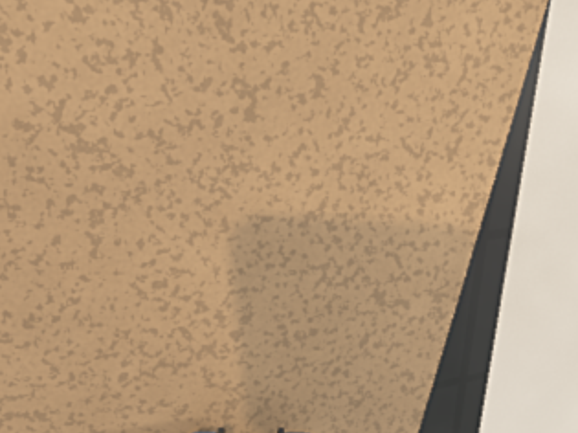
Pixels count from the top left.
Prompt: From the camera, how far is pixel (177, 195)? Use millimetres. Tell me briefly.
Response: By my estimate, pixel (177, 195) is 76 mm from the camera.

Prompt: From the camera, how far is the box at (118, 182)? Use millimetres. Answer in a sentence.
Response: By my estimate, the box at (118, 182) is 73 mm from the camera.

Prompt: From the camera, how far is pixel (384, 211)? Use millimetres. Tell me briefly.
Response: By my estimate, pixel (384, 211) is 89 mm from the camera.

